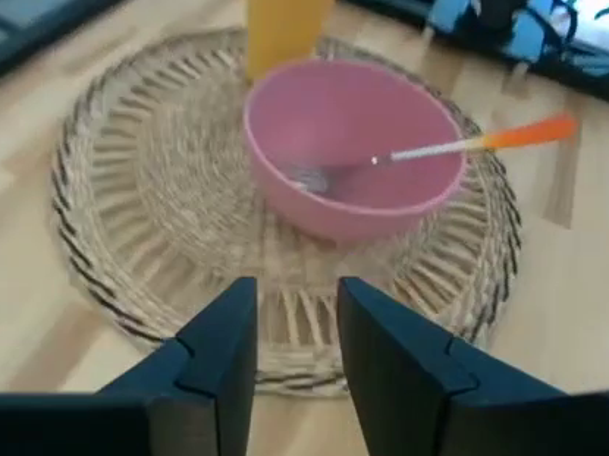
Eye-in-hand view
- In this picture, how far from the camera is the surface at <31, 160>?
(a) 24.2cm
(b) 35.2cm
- b
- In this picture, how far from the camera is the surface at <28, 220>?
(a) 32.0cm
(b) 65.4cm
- a
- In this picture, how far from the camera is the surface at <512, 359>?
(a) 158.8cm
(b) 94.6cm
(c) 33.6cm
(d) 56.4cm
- c
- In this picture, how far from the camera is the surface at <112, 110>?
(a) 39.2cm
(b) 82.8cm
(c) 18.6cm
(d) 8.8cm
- a
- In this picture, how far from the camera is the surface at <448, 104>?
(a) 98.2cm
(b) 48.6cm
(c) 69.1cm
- b
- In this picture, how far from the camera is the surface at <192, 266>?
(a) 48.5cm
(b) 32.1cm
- b
